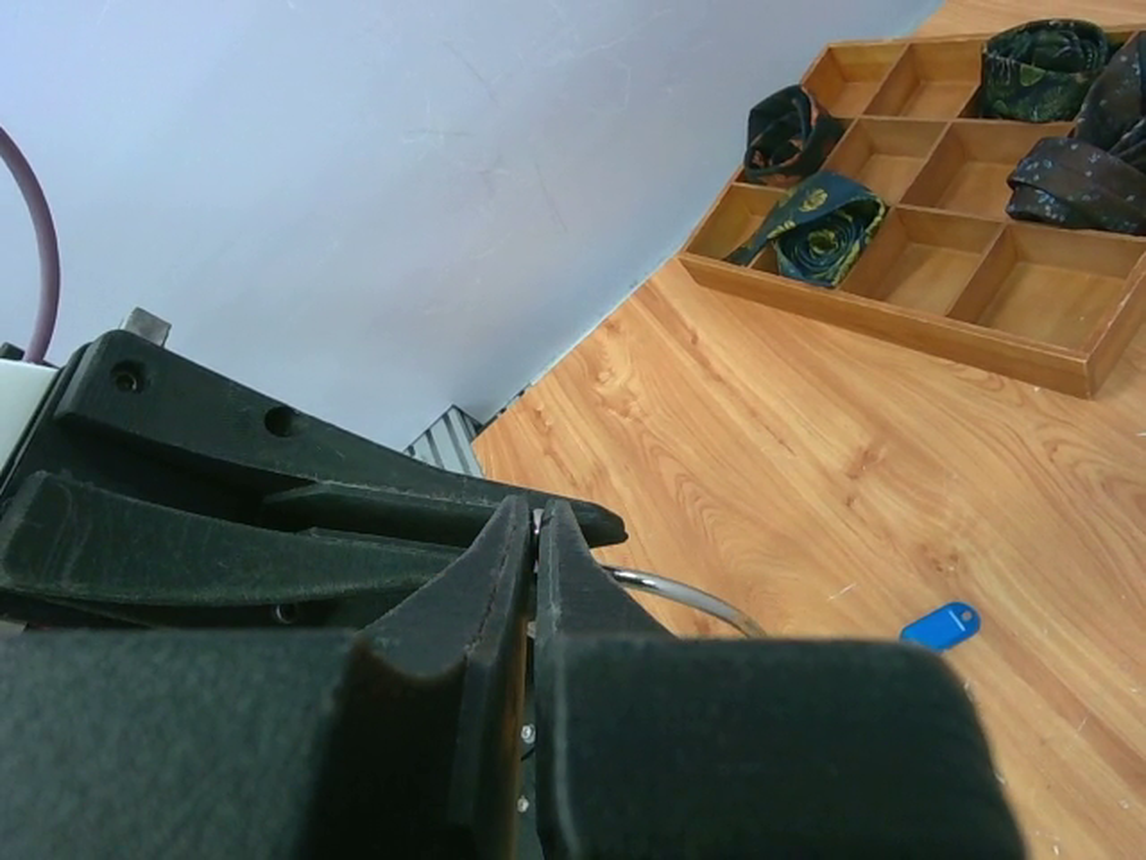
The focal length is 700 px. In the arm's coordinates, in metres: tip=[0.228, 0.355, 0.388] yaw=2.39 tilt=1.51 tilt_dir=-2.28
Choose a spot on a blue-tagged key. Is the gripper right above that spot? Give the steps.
Blue-tagged key: at (953, 622)
Where the gripper would land: (915, 775)
Gap right in the image ≈ 0.045 m
Gap up in the image ≈ 0.079 m
Image right, in the arm's axes = (cos(yaw), sin(yaw)) = (cos(2.39), sin(2.39)) = (-0.731, 0.683)
Image up, in the arm's axes = (-sin(yaw), cos(yaw)) = (-0.683, -0.731)
Move = gap right × image right + gap up × image up = 0.045 × (-0.731, 0.683) + 0.079 × (-0.683, -0.731) = (-0.087, -0.027) m
Target = tip + move = (0.228, 0.355) + (-0.087, -0.027) = (0.141, 0.328) m
Length of the move = √((-0.087)² + (-0.027)²) = 0.091 m
Lined up (within 0.02 m)? 0.091 ≥ 0.02, so no
